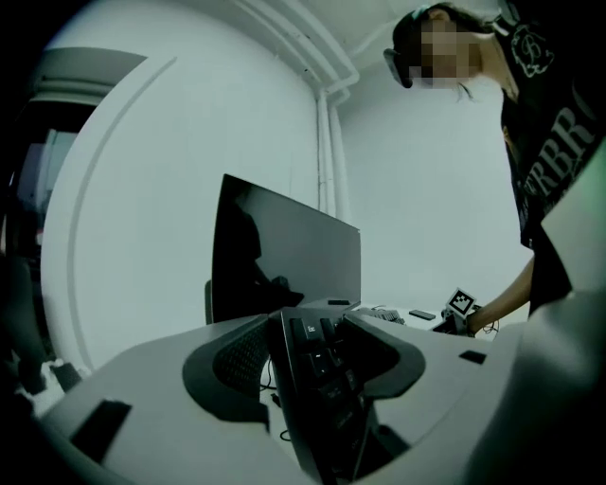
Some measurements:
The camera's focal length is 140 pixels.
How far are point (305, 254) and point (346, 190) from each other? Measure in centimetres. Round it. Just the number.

84

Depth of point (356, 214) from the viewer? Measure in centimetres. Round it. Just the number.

111

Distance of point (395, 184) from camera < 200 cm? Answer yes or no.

yes

